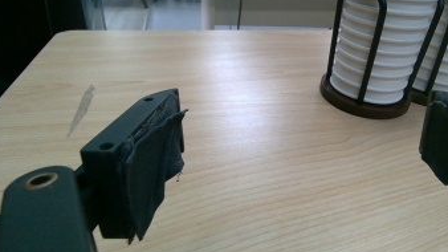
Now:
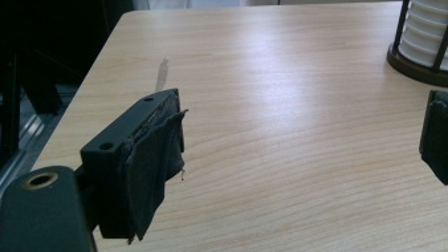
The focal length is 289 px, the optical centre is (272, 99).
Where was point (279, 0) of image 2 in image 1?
[239, 20]
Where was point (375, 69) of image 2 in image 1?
[308, 99]
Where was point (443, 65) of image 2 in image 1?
[366, 98]
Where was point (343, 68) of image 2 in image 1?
[277, 98]
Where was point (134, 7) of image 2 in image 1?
[85, 21]
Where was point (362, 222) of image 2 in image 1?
out of view
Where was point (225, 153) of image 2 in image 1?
hidden
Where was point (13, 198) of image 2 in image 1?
on the gripper
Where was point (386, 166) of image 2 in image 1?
[298, 202]
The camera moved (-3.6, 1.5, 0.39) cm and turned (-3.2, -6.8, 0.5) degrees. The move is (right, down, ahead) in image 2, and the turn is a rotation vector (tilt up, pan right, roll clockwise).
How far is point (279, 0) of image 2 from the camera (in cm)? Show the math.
In image 1: (239, 20)
Lens distortion: small
Corrected for the turn = (239, 20) rotated by (3.2, 6.8, -0.5) degrees = (272, 3)
Parallax in x = 272 - 279 = -7 px, too small to triangulate
Depth ≈ 164.7 cm
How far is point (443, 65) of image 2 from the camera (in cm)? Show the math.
In image 1: (366, 98)
Lens distortion: small
Corrected for the turn = (366, 98) rotated by (3.2, 6.8, -0.5) degrees = (406, 80)
Parallax in x = 406 - 443 = -37 px
Pixels from centre = 406 - 272 = 134 px
Depth = (focal length * move right - pixels from centre * move ahead) / parallax = (289 * (-3.6) - 134 * 0.39) / (-37) = (-1040.4 - 52.26) / (-37) = -1092.66 / (-37) = 29.5 cm
